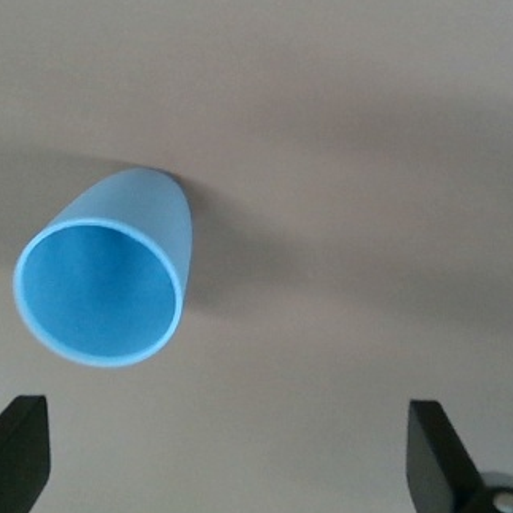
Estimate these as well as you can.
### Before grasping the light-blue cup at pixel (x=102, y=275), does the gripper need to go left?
Yes.

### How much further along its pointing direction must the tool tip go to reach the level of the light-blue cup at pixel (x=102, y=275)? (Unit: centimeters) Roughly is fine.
18 centimeters.

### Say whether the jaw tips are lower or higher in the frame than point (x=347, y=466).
Higher.

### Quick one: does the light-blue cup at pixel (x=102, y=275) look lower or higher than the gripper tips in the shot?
Higher.

